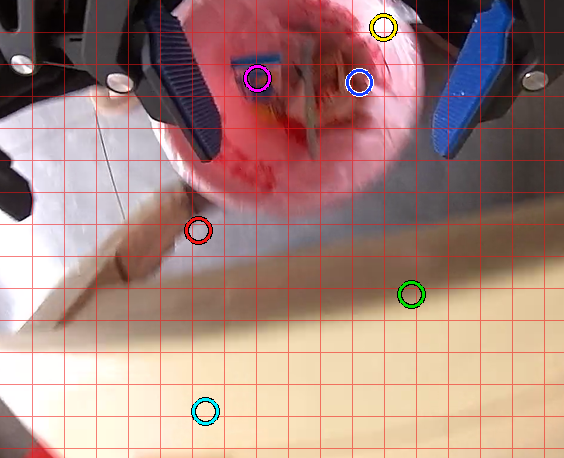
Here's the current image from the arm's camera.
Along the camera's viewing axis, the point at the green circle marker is 178 millimetres out.
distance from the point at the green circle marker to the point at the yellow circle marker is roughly 263 millimetres
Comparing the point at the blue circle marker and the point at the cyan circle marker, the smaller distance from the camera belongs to the point at the cyan circle marker.
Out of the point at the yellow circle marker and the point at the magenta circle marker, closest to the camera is the point at the yellow circle marker.
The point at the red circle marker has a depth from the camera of 684 millimetres.
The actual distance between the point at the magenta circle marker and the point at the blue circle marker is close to 134 millimetres.
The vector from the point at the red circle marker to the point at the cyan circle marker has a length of 493 millimetres.
